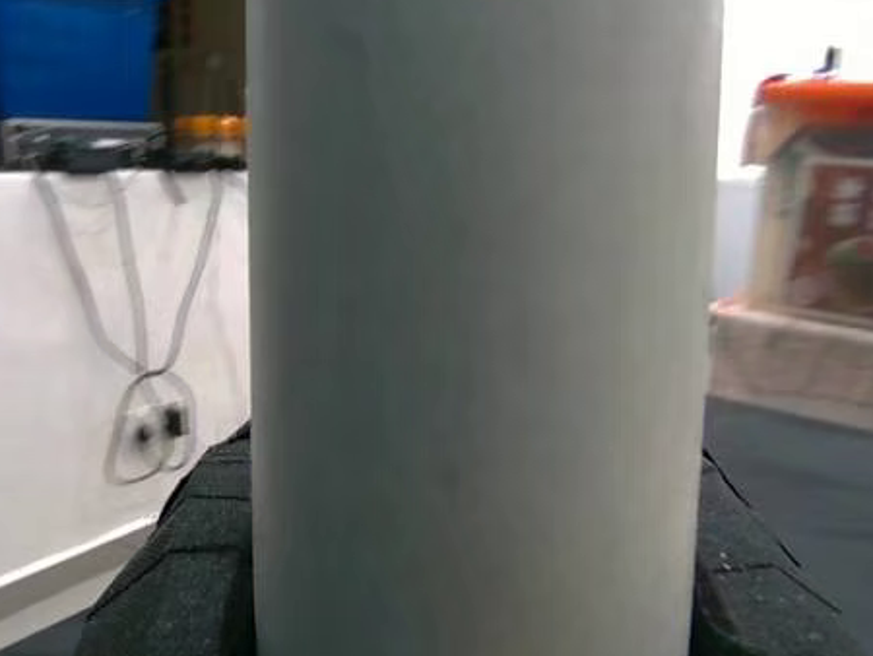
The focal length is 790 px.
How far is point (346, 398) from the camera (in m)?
0.057
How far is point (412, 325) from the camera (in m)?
0.055
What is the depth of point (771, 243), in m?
0.942
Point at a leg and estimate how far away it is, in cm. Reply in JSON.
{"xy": [485, 361], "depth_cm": 5.5}
